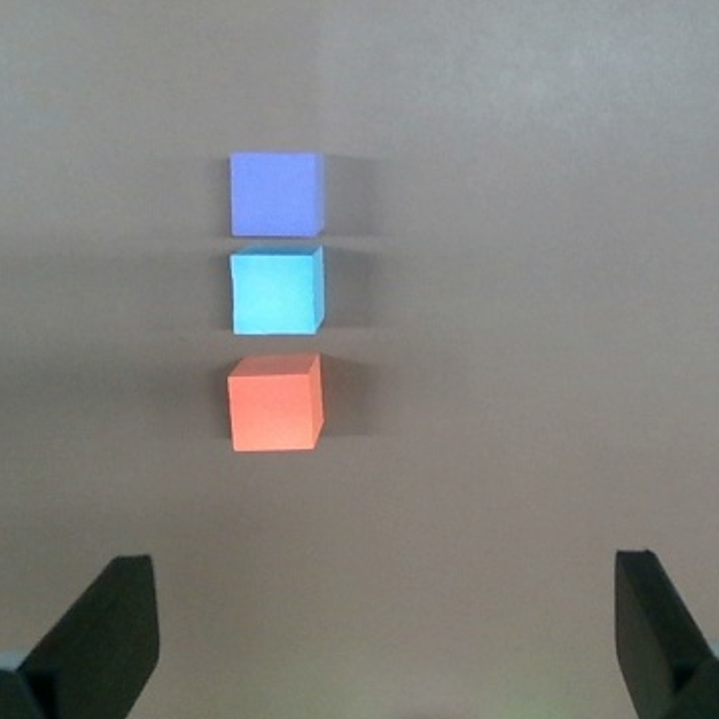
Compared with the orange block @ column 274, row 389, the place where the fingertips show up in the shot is lower.
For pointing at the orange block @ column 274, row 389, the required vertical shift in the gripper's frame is down.
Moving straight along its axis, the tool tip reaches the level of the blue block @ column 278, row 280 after 43 centimeters.
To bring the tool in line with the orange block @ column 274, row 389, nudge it left.
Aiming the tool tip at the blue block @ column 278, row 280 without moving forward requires 11 centimeters left and 1 centimeter up.
